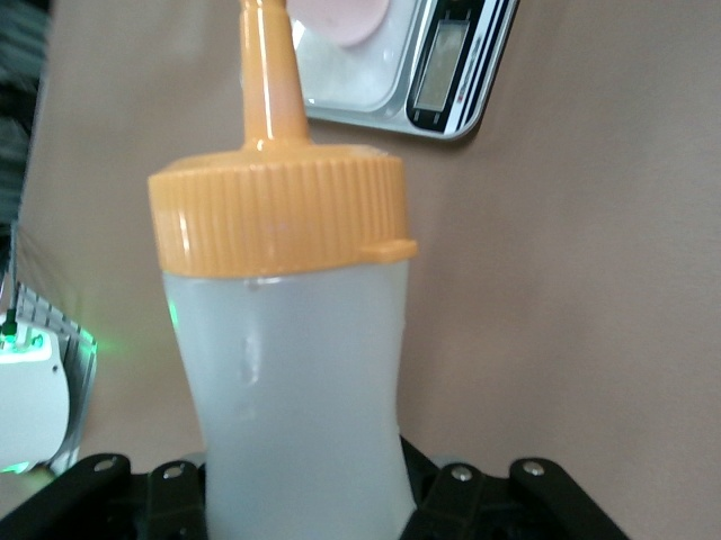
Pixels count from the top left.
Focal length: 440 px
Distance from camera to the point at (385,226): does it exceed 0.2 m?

No.

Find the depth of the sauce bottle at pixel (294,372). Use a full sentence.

The depth of the sauce bottle at pixel (294,372) is 0.090 m.

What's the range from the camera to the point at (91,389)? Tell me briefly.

The point at (91,389) is at a depth of 0.510 m.

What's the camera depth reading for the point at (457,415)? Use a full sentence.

The estimated depth of the point at (457,415) from the camera is 0.285 m.

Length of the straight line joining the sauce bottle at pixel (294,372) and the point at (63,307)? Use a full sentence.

A straight line from the sauce bottle at pixel (294,372) to the point at (63,307) would be 0.597 m long.

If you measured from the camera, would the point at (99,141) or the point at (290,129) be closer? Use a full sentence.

Measured from the camera, the closer of the point at (99,141) and the point at (290,129) is the point at (290,129).

